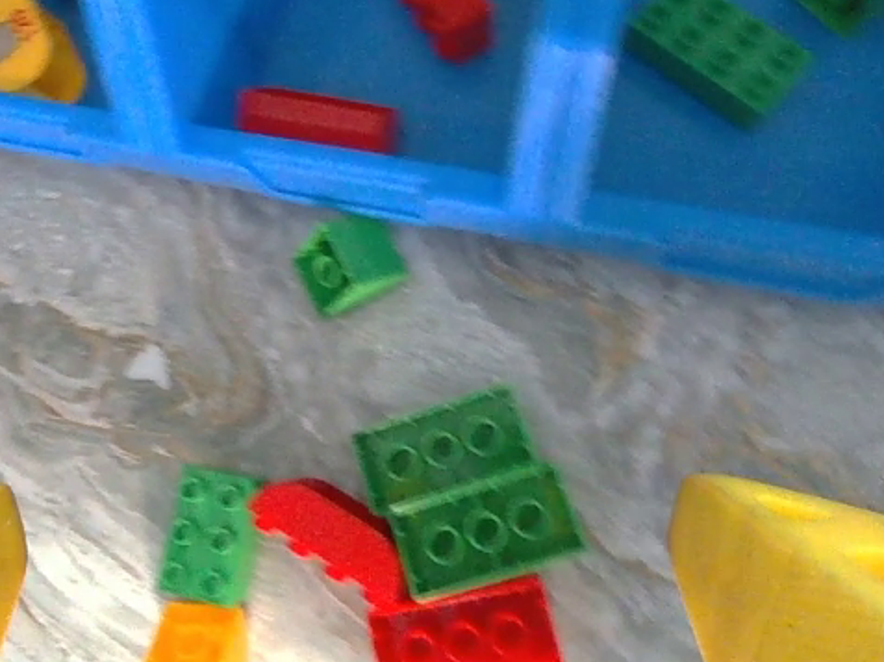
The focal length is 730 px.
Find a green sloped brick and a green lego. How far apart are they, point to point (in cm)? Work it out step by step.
Green sloped brick: pixel (454, 444), depth: about 27.0 cm
Green lego: pixel (734, 63), depth: about 28.2 cm
Gap in the image plane: about 18.4 cm
Depth gap = 28.2 - 27.0 = 1.2 cm
Straight-line distance = sqrt(gap in the image plane^2 + depth gap^2) = sqrt(18.4^2 + 1.2^2) = 18.4 cm
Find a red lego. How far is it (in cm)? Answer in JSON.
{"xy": [451, 8], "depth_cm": 30.3}
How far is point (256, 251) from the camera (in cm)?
33.0
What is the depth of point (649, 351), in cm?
28.4
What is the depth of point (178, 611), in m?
0.282
